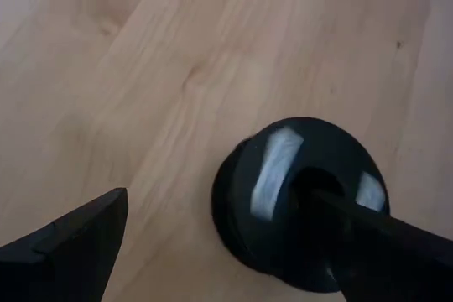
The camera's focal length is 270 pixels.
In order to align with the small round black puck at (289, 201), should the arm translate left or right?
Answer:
right
